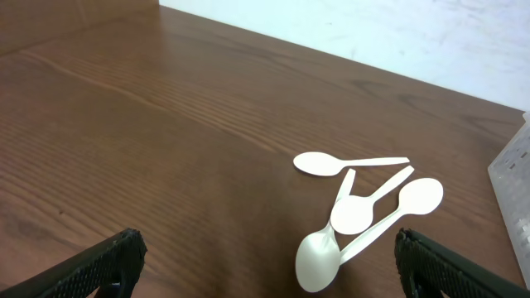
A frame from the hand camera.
To be in line with the white handle @ (373, 233), the fingertips should slide 4 inches right.
The remaining forward travel before the fingers are even with the white handle @ (373, 233) is 5 inches.
